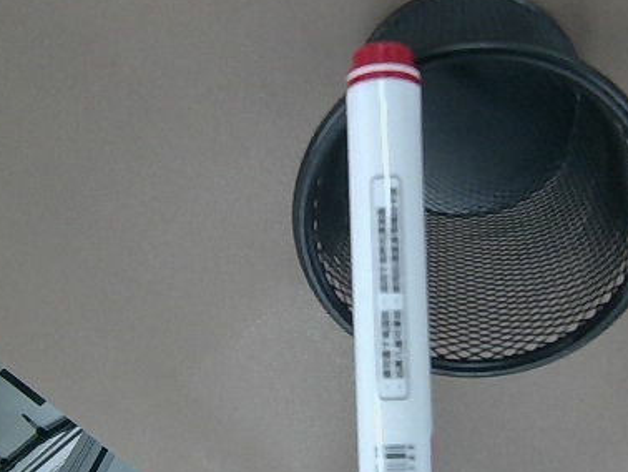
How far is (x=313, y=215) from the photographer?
0.204 metres

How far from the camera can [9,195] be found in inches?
12.88

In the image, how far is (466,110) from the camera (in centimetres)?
28.4

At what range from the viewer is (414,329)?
0.137m

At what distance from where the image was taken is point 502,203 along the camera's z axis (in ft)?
0.970

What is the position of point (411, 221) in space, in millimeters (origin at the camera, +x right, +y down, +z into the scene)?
(17, -3, 138)

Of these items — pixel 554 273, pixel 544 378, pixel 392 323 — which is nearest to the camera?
pixel 392 323

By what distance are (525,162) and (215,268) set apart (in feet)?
0.443

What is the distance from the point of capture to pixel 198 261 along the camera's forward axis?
1.083 feet

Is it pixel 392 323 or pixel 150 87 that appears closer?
pixel 392 323

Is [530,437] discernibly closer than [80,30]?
No

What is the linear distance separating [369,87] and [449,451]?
25.9cm

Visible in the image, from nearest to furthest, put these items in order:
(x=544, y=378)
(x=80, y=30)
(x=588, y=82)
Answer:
(x=588, y=82)
(x=80, y=30)
(x=544, y=378)

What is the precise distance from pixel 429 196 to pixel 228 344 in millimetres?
116

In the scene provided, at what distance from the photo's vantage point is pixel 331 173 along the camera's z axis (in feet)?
0.741

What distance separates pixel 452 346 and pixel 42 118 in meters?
0.187

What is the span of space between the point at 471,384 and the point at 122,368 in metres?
0.162

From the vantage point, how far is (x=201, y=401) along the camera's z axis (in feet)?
1.194

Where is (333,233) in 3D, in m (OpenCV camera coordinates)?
(0.006, -0.001, 0.224)

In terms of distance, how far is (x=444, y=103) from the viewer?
0.934ft

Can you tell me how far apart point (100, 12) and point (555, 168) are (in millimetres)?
175

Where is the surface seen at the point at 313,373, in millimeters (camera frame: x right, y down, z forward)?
(0, 62, 348)
